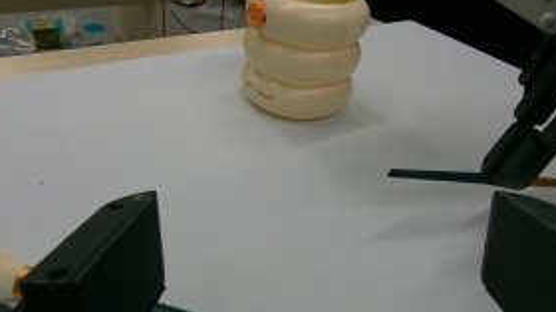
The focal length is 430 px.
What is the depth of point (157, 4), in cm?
162.8
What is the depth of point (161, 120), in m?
0.35
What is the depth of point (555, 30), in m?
0.20
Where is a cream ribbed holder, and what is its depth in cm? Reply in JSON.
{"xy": [308, 18], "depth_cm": 31.8}
